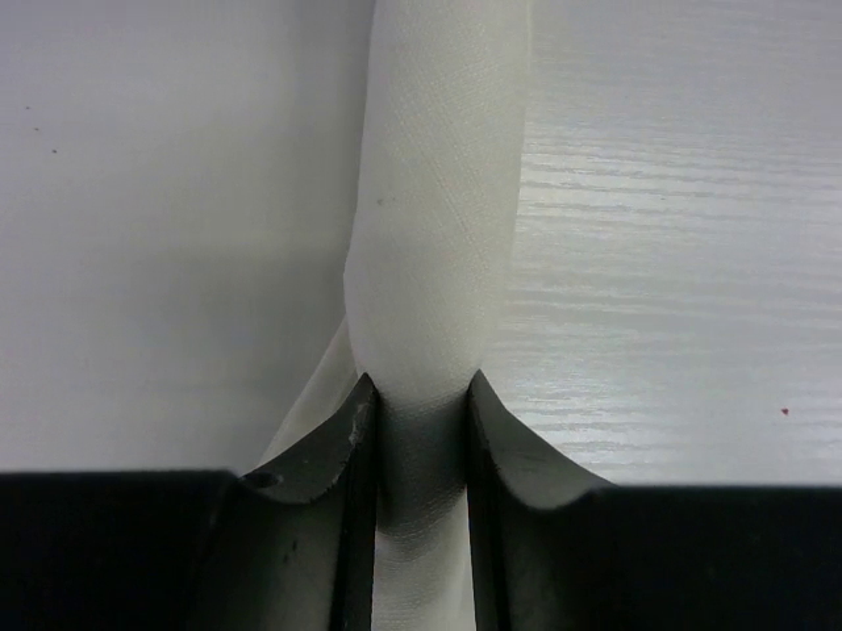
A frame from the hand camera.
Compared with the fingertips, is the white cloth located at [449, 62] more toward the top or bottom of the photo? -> top
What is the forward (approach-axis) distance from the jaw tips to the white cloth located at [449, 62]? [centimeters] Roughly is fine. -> 4 centimeters
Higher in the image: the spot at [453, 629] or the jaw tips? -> the jaw tips
